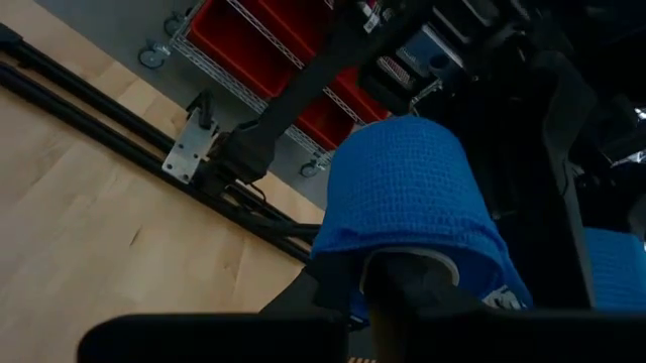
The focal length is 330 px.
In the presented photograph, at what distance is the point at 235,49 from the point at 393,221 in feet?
6.105

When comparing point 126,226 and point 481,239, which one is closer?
point 481,239

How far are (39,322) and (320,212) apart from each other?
0.586 metres

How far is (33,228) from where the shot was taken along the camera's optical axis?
370 mm

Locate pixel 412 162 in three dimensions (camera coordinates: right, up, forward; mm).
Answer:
(27, 7, 101)

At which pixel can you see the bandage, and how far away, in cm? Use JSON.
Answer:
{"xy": [405, 192], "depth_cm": 9.3}

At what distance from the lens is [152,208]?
0.495 m

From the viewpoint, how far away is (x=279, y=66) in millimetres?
1883

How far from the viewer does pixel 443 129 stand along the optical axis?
0.381 ft

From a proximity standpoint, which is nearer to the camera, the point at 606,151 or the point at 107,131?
the point at 606,151

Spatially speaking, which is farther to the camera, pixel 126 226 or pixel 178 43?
pixel 178 43

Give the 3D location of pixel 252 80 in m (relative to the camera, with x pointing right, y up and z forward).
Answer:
(-0.392, 0.566, 1.772)

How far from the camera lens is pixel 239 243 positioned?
0.591m

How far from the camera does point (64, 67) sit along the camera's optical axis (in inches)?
18.91

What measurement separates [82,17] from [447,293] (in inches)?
81.07

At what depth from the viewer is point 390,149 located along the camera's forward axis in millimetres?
106

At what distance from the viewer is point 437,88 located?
0.138m

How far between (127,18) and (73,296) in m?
1.912
